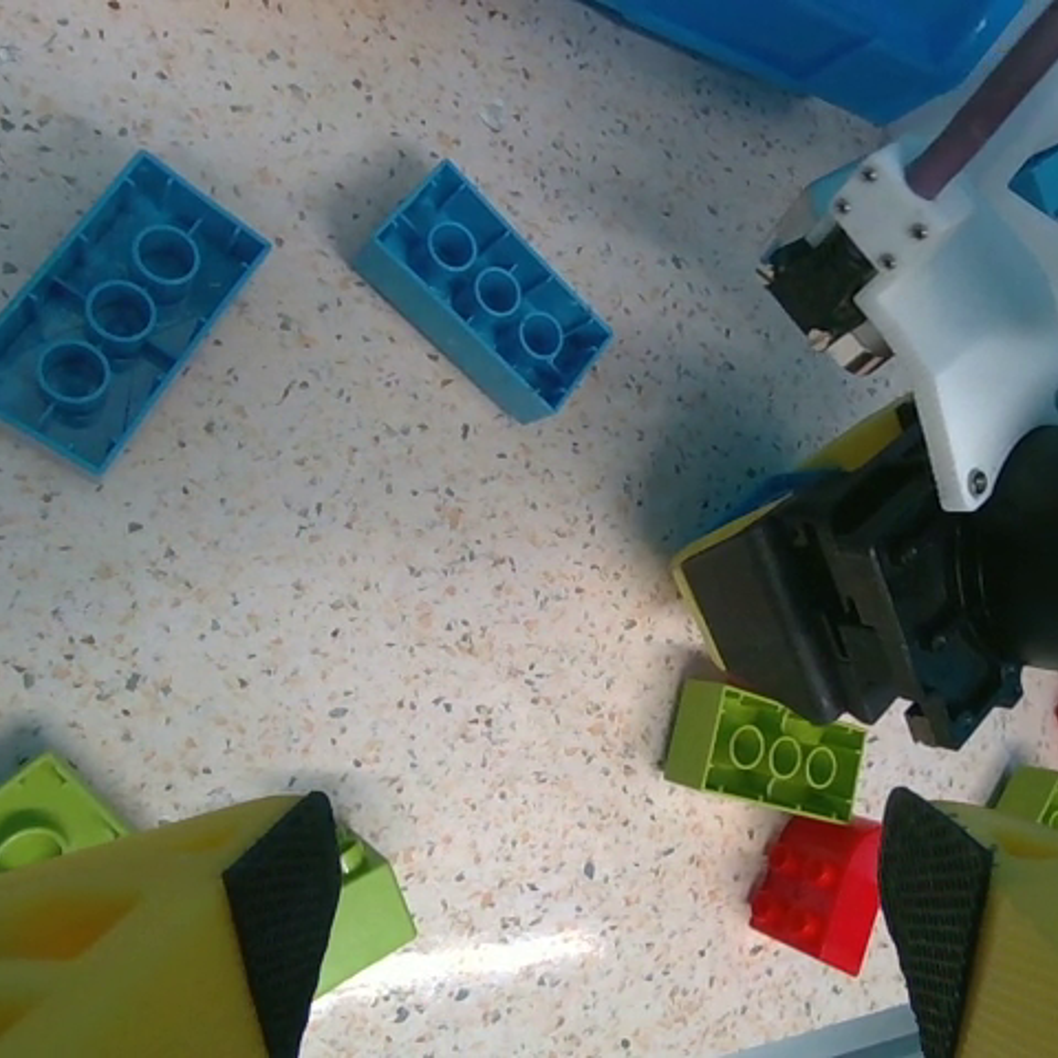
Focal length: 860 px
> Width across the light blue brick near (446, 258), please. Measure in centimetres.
Maybe 3.6 cm.
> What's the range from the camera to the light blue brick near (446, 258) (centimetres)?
The camera is 22.4 cm from the light blue brick near (446, 258).
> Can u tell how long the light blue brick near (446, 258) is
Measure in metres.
Around 0.063 m long.
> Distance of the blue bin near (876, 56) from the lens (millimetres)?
The camera is 264 mm from the blue bin near (876, 56).
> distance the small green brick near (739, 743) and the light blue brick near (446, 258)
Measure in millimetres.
Roughly 165 mm in a straight line.
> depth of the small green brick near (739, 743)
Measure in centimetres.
Looks like 26.4 cm.
